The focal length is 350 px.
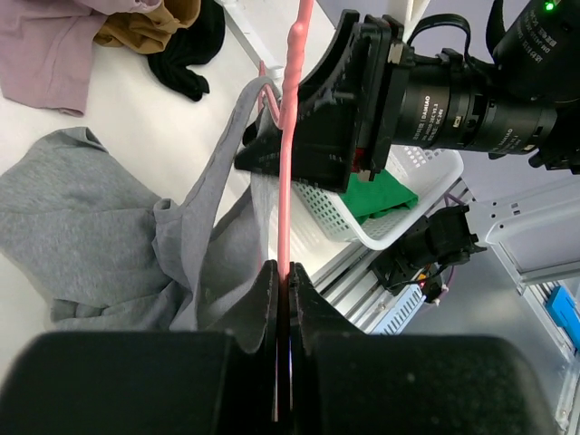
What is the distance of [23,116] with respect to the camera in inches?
16.17

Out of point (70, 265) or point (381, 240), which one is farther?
point (381, 240)

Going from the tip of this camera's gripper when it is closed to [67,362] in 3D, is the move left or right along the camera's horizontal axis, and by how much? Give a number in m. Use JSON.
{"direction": "left", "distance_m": 0.019}

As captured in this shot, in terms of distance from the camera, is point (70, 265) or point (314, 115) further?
point (70, 265)

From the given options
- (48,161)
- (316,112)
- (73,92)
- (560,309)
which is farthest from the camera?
(560,309)

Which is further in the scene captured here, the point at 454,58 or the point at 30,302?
the point at 30,302

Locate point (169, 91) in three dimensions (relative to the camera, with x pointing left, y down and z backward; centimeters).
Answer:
(18.1, -19.1, -52.1)

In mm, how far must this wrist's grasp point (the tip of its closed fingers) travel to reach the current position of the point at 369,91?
119

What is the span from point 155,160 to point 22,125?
0.492 ft

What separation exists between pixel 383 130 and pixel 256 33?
0.517 meters

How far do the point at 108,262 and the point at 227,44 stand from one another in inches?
17.05

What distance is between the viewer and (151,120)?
1.615ft

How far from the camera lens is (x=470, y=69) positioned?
222mm

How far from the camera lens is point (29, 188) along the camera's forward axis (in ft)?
1.274

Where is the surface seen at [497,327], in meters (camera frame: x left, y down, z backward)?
(-0.425, 0.220, -0.722)

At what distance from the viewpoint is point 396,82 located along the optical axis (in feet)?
0.654

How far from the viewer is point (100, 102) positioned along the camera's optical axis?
0.463 meters

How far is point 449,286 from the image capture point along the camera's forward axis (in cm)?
68.9

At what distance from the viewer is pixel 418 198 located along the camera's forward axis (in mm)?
602

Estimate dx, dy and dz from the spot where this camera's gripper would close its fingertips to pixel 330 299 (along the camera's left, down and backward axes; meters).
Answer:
(-0.062, 0.102, -0.394)

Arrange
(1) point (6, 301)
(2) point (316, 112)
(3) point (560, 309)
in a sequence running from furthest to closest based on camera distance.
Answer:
(3) point (560, 309) → (1) point (6, 301) → (2) point (316, 112)

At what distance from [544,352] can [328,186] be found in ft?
2.678

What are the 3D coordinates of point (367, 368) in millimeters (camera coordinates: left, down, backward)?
(-7, 13, -32)

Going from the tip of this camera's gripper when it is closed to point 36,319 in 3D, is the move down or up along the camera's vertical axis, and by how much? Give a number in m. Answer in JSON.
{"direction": "down", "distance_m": 0.081}

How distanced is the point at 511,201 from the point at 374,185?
192 millimetres

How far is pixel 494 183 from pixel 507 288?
24.0 cm

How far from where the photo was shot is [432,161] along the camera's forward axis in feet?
2.293
